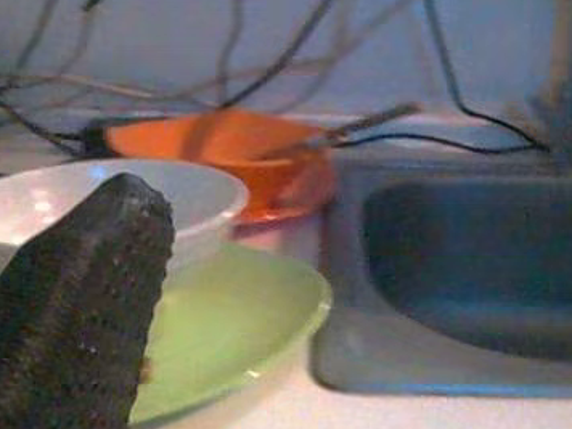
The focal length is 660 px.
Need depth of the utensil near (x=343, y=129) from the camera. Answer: Roughly 513 mm
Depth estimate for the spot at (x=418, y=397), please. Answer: Roughly 319 mm
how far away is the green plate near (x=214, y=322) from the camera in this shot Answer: Roughly 374 mm
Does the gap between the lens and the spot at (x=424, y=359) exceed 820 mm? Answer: No
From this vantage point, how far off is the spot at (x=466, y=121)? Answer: Roughly 712 mm
